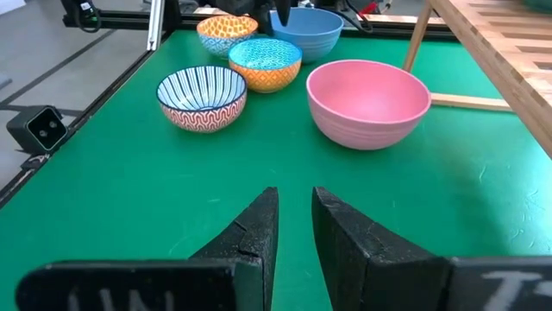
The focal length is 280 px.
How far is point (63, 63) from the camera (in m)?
2.462
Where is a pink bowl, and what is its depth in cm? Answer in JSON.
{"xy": [368, 98], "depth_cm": 41.0}
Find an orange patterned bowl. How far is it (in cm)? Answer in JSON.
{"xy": [265, 59], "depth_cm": 49.8}
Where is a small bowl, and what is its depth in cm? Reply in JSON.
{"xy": [202, 92], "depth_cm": 42.8}
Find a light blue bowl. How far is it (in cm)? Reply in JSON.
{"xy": [319, 22], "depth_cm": 57.9}
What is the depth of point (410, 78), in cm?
37.3
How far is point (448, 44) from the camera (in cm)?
63.3
